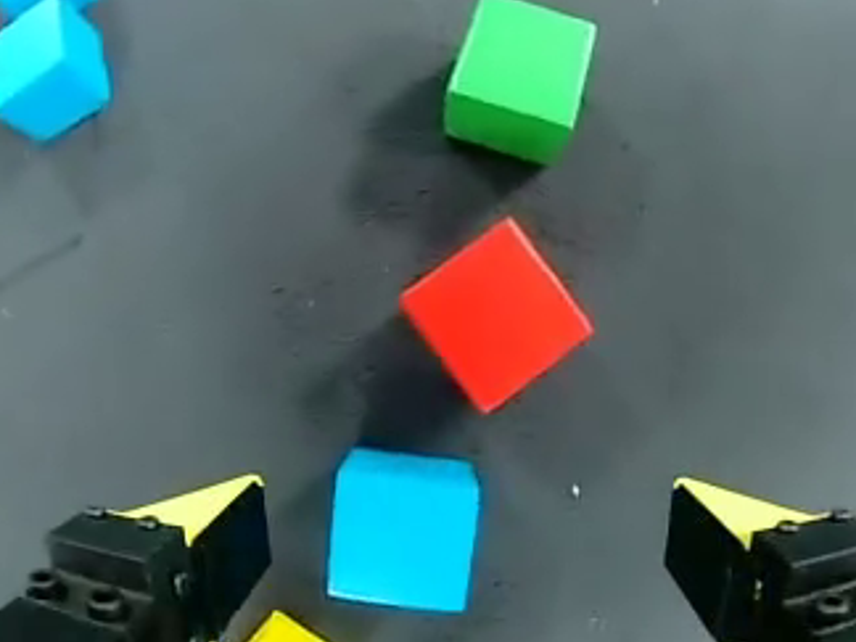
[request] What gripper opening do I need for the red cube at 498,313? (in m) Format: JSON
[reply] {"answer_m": 0.029}
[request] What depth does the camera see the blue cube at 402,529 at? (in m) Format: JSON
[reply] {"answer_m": 0.107}
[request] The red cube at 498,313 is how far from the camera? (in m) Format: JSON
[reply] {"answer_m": 0.113}
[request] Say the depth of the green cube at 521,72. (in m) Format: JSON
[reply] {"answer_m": 0.120}
